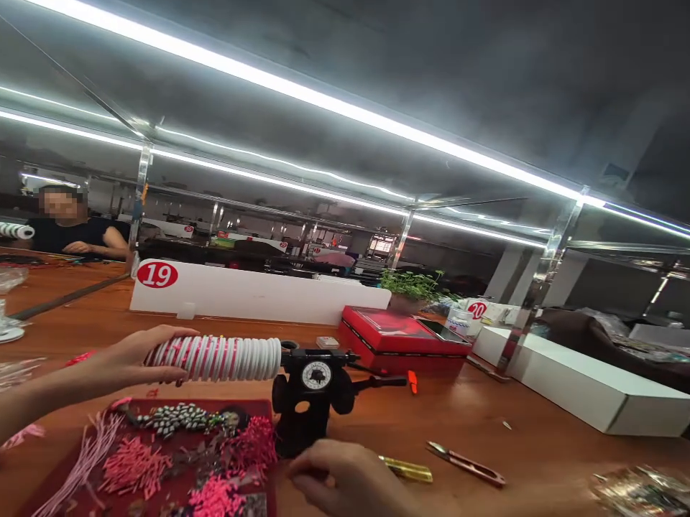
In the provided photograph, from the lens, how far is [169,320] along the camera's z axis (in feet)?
1.943

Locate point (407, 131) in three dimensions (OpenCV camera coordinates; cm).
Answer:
(10.7, -29.7, 42.4)

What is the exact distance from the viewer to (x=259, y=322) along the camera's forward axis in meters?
0.730

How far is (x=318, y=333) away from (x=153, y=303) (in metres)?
0.512

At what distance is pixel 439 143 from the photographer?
45.9 cm

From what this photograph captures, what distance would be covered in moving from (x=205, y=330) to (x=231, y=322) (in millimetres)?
97

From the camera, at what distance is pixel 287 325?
2.454ft

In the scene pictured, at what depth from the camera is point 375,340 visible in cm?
60.5

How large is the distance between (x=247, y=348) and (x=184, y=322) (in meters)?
0.462

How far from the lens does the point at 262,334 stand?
64.4 cm

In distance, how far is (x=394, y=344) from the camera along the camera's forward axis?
0.606 m

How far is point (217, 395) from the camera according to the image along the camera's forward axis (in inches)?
14.94

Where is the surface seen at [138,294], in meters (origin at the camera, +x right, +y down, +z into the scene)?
(-0.593, 0.138, 0.571)

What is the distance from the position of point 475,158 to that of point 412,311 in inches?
27.98

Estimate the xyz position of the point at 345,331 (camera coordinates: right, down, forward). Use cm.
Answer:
(-0.5, 32.8, 78.5)

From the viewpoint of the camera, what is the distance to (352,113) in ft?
1.251

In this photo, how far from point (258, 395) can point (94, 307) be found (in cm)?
61.9
